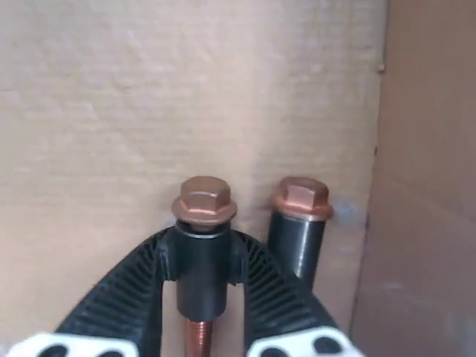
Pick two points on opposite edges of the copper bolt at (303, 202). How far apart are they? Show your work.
Real span ≈ 1.4 cm
Opposite edges: (300, 219), (308, 178)
Span in the image = √((308 - 300)² + (219 - 178)²) = 42 px
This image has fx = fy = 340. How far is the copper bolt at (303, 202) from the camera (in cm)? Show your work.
Depth = focal length × real span / span in the image = 340 × 1.4 / 42 = 11.3 cm
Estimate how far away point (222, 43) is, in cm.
12.1
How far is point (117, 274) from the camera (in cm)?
9.7
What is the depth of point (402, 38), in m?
0.11
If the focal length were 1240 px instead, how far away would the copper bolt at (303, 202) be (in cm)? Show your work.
Depth = focal length × real span / span in the image = 1240 × 1.4 / 42 = 41.3 cm
